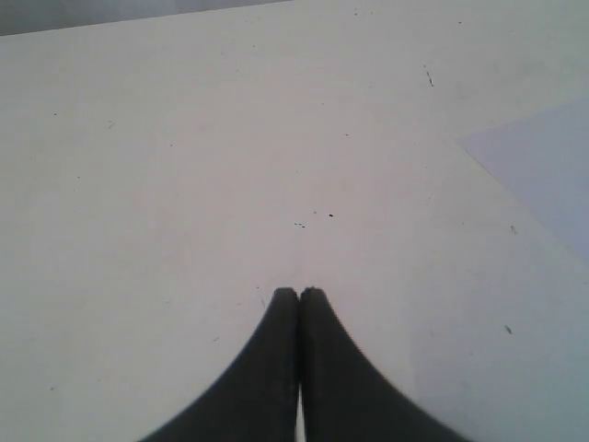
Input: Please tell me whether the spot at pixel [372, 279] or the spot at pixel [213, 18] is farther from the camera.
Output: spot at pixel [213, 18]
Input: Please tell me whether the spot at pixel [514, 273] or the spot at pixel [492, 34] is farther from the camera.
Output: spot at pixel [492, 34]
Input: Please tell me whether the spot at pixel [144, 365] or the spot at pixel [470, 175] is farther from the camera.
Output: spot at pixel [470, 175]
